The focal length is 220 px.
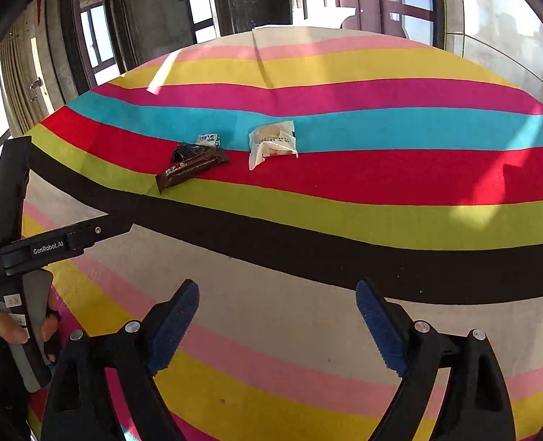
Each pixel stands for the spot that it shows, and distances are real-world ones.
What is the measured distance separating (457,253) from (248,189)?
0.681 ft

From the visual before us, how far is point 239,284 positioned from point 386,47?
317mm

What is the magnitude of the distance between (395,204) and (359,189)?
0.038 metres

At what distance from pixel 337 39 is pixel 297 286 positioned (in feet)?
0.983

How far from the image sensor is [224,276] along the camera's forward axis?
6.40 inches

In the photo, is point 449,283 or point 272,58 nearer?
point 449,283

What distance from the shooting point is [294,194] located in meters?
0.216

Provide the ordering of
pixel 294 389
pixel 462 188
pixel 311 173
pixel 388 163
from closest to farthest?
pixel 294 389 < pixel 462 188 < pixel 388 163 < pixel 311 173

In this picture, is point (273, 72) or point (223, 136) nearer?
point (273, 72)

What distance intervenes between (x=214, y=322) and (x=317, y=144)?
22.0 cm

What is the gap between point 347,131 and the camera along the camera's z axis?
0.235 meters

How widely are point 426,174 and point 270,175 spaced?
6.55 inches

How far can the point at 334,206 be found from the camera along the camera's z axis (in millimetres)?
197

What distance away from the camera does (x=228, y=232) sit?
19.3cm

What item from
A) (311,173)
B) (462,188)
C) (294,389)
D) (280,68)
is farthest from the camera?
(280,68)

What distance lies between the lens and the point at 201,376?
11.1 centimetres

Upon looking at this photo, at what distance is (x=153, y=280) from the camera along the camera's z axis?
165 mm

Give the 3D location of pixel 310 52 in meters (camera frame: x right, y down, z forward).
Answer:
(0.050, -0.227, 0.231)

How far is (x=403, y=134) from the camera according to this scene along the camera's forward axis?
0.648 feet

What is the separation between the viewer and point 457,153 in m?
0.159

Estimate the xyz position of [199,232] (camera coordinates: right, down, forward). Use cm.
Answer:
(-6.7, 1.1, 19.7)

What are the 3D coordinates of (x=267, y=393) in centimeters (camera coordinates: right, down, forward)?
(-0.3, 10.3, 10.2)
